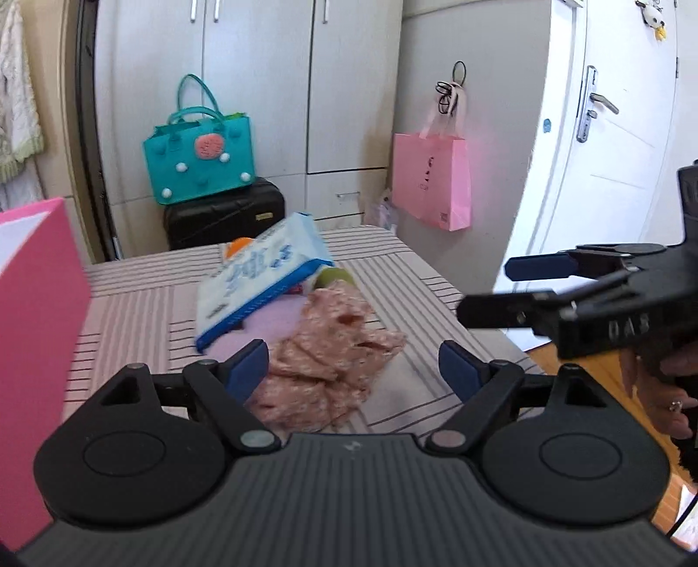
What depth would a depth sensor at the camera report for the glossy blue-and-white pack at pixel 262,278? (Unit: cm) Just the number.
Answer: 22.8
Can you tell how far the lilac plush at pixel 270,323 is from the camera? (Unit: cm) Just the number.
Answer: 21.5
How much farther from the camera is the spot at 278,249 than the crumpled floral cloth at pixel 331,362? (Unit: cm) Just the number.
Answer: 7.7
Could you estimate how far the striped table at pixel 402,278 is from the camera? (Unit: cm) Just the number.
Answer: 33.9
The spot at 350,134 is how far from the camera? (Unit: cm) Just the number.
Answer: 110.5
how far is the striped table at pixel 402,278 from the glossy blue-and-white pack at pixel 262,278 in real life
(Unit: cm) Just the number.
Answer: 16.1
